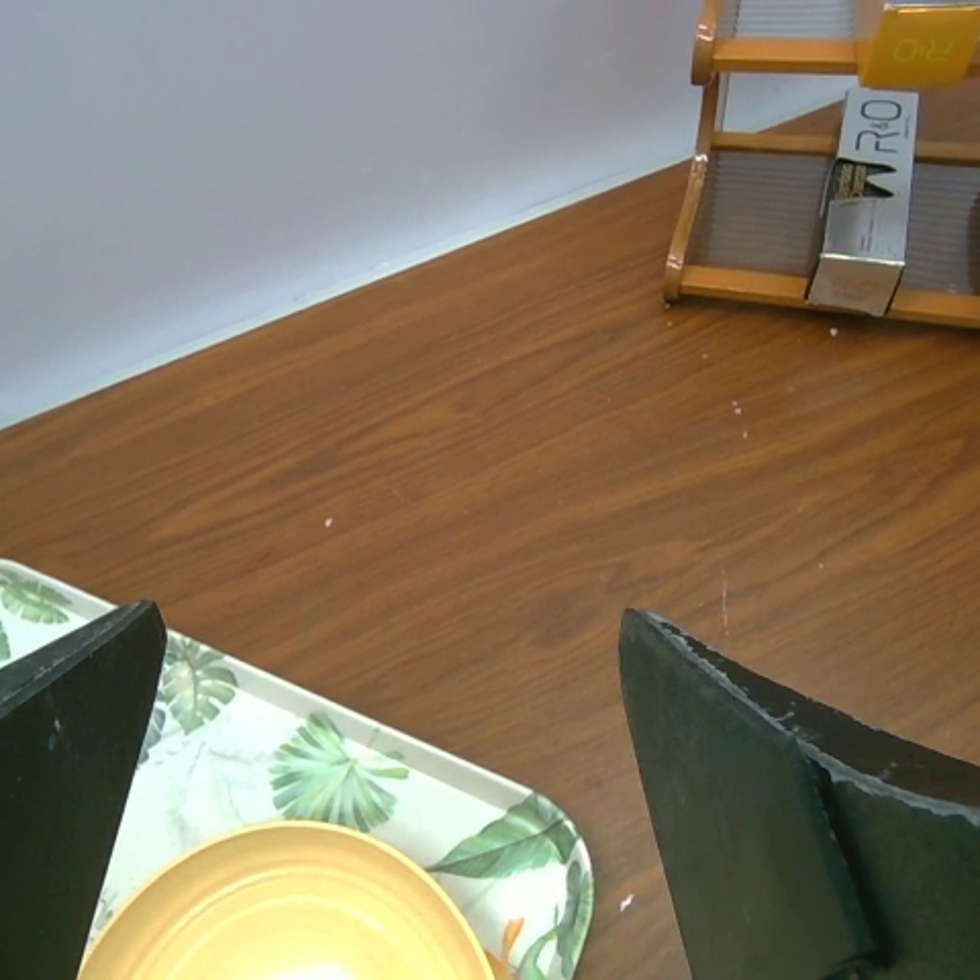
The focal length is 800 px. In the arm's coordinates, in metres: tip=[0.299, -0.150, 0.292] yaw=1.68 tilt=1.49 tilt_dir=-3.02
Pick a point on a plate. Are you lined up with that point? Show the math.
Plate: at (288, 899)
Going straight down, the gripper lands at: (521, 904)
Offset right in the image ≈ -0.106 m
Offset up in the image ≈ 0.004 m
Image right, in the arm's axes = (cos(yaw), sin(yaw)) = (cos(1.68), sin(1.68)) = (-0.109, 0.994)
Image up, in the arm's axes = (-sin(yaw), cos(yaw)) = (-0.994, -0.109)
Move = offset right × image right + offset up × image up = -0.106 × (-0.109, 0.994) + 0.004 × (-0.994, -0.109) = (0.008, -0.106) m
Goal = tip + move = (0.299, -0.150) + (0.008, -0.106) = (0.307, -0.256) m
Length of the move = √(0.008² + (-0.106)²) = 0.106 m
Lined up (within 0.02 m)? 0.106 ≥ 0.02, so no
